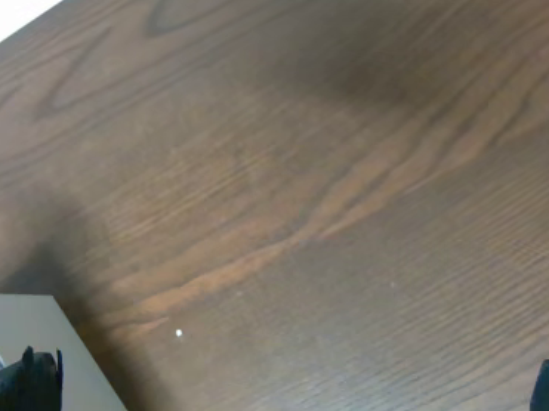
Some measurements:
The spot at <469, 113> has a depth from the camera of 36.3 cm.
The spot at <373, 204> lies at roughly 37.0 cm from the camera.
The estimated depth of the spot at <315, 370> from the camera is 35.7 cm.
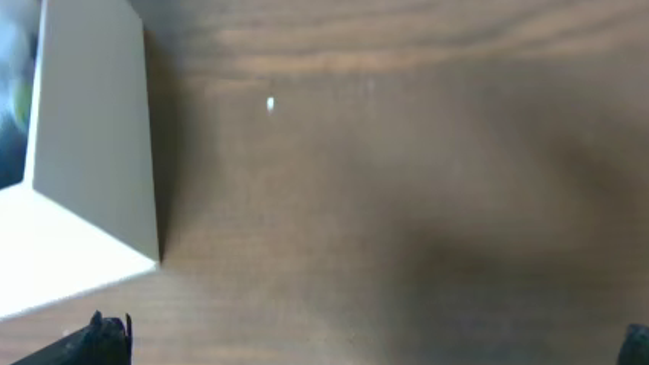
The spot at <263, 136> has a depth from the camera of 29.0 cm.
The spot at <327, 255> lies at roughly 24.6 cm from the camera.
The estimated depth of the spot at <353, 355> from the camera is 22.1 cm.
